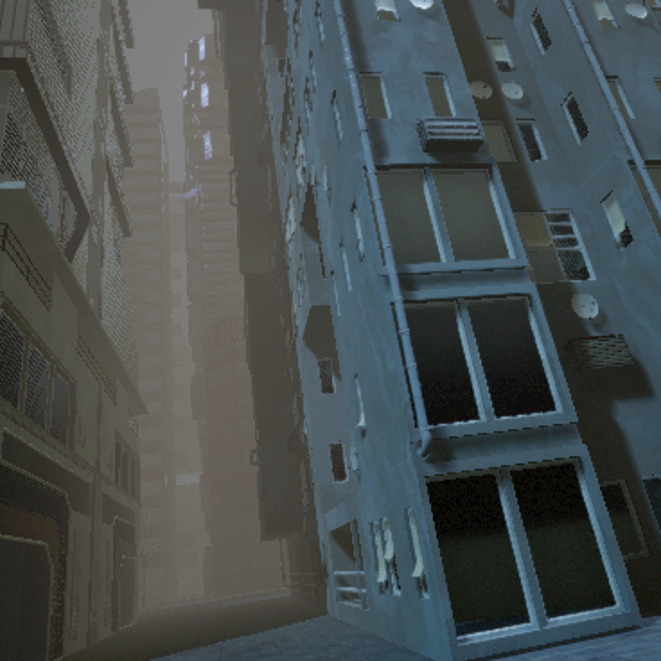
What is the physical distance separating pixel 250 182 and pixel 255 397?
38.8 ft

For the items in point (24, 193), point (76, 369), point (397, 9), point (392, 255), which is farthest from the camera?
point (76, 369)

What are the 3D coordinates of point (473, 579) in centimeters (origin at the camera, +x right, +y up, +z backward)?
(215, -368, -889)

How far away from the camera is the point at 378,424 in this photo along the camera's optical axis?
36.7 ft

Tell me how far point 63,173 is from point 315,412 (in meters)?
14.3

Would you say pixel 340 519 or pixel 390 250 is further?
pixel 340 519

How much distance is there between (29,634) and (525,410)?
14688mm

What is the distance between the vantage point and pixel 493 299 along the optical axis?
10691 mm

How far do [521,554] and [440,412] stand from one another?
2.42 metres

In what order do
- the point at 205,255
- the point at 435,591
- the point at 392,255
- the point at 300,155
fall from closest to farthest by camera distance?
the point at 435,591 < the point at 392,255 < the point at 300,155 < the point at 205,255

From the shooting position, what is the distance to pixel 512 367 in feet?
33.8

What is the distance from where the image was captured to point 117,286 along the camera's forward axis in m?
32.6

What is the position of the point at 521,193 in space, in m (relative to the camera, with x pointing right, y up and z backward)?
(4.63, 3.36, -13.59)

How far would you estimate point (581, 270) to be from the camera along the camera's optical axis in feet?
43.2

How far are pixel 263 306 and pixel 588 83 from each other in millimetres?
18004

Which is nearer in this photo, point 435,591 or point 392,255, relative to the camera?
point 435,591

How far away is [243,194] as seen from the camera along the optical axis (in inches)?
1184

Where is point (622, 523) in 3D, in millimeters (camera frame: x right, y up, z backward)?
(5533, -3598, -11081)

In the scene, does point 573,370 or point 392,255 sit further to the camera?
point 573,370

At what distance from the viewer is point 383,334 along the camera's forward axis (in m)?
10.3

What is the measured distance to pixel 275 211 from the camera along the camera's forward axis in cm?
2664

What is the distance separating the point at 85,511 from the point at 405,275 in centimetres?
1840

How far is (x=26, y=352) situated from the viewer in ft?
56.0
